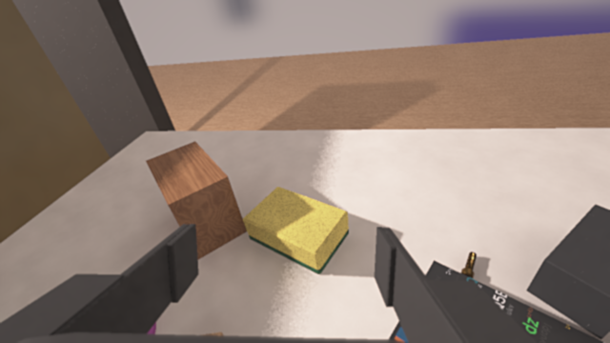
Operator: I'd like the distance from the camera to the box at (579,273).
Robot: approx. 18.6 cm
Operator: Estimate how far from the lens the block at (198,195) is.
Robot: approx. 25.4 cm
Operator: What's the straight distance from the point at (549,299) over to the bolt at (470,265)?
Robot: approx. 5.2 cm
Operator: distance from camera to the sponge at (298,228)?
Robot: approx. 26.0 cm
